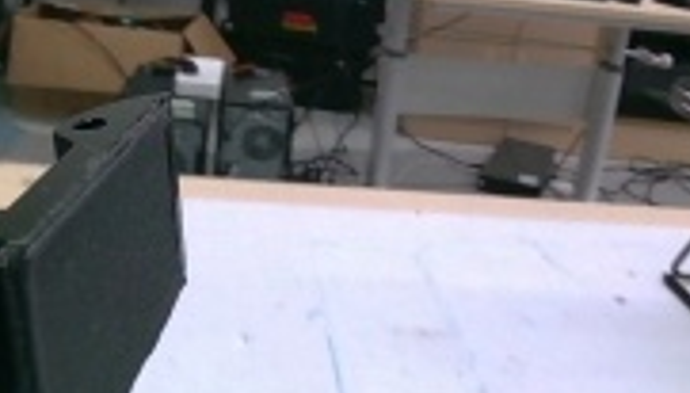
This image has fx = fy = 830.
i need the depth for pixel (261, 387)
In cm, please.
I'd say 30.6 cm.
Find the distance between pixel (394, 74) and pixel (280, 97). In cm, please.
Close to 29.3 cm.
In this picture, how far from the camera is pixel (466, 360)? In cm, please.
33.5 cm or so.
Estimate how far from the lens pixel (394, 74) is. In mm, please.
The depth is 1898 mm.
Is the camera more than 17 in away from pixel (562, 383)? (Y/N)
N
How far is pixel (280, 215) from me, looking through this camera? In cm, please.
That's 44.9 cm.
